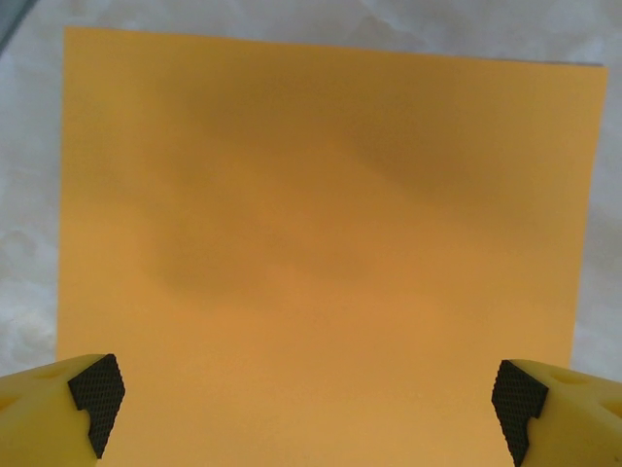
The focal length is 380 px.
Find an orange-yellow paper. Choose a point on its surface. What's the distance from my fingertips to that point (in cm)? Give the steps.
Where the fingertips would meet: at (307, 376), depth: about 9.4 cm
Orange-yellow paper: at (316, 237), depth: about 14.4 cm
Forward = object depth - fingertip depth = 14.4 - 9.4 = 5.0 cm
Right of the fingertips: about 0.4 cm
Down from the fingertips: about -3.4 cm
Straight-line distance = sqrt(forward^2 + right^2 + down^2) = sqrt(5.0^2 + 0.4^2 + (-3.4)^2) = 6.1 cm
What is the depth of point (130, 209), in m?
0.142
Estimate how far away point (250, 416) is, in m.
0.148
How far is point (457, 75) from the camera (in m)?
0.142
